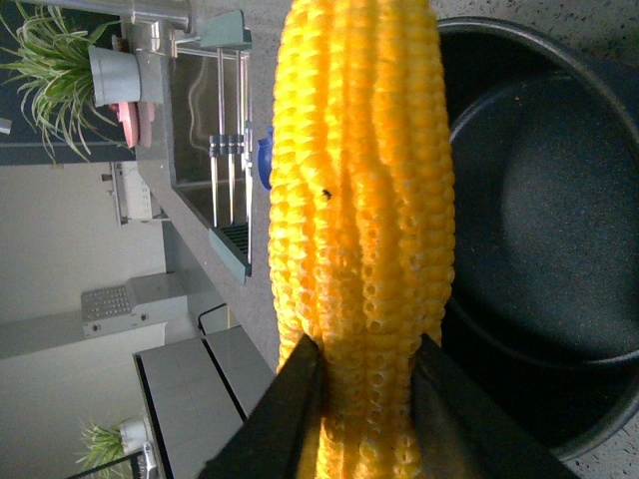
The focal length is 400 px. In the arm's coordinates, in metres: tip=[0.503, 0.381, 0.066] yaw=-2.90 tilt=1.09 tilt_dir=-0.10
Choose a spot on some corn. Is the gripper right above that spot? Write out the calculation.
Corn: at (362, 241)
Where the gripper would land: (623, 267)
Offset right in the picture: about 0.011 m, after correcting for the viewing angle (in raw pixels, the point is left of the landing spot)
Offset up in the picture: about 0.026 m
Picture right, in the arm's axes = (cos(yaw), sin(yaw)) = (cos(-2.90), sin(-2.90)) = (-0.971, -0.239)
Picture up, in the arm's axes = (-sin(yaw), cos(yaw)) = (0.239, -0.971)
Move = offset right * picture right + offset up * picture up = 0.011 * (-0.971, -0.239) + 0.026 * (0.239, -0.971) = (-0.004, -0.028) m
New position = tip + move = (0.503, 0.381) + (-0.004, -0.028) = (0.499, 0.353) m
Distance to move = sqrt((-0.004)^2 + (-0.028)^2) = 0.028 m
Lined up (within 0.02 m)? 0.028 >= 0.02, so no
